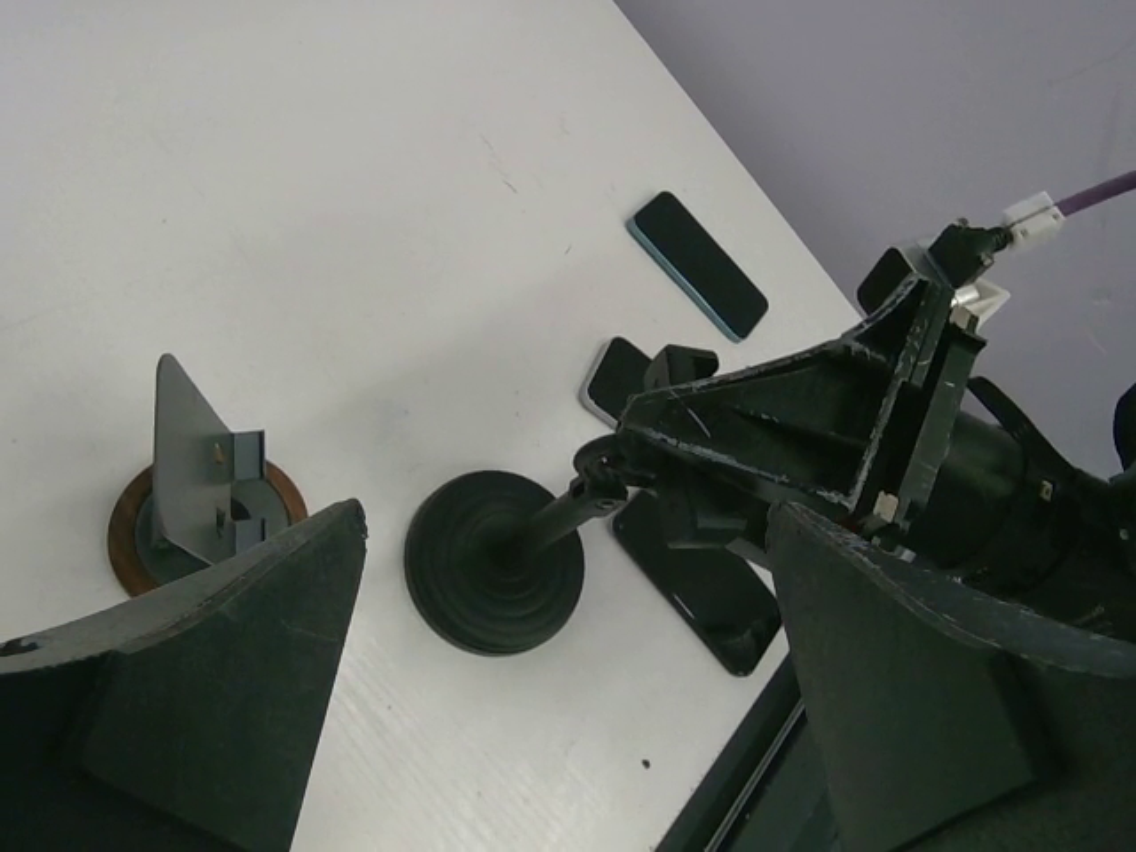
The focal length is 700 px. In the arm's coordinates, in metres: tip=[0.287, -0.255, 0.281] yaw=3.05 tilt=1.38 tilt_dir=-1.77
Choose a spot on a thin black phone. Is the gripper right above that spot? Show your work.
Thin black phone: pixel (712, 586)
Where the gripper would land: (322, 672)
Error right in the picture ≈ 0.257 m
Error up in the picture ≈ 0.074 m
Picture right, in the arm's axes = (cos(yaw), sin(yaw)) = (cos(3.05), sin(3.05)) = (-0.996, 0.091)
Picture up, in the arm's axes = (-sin(yaw), cos(yaw)) = (-0.091, -0.996)
Move = error right · picture right + error up · picture up = 0.257 · (-0.996, 0.091) + 0.074 · (-0.091, -0.996) = (-0.263, -0.050) m
New position = tip + move = (0.287, -0.255) + (-0.263, -0.050) = (0.024, -0.305) m
Distance to move = √((-0.263)² + (-0.050)²) = 0.268 m
Lined up (within 0.02 m)? 0.268 ≥ 0.02, so no
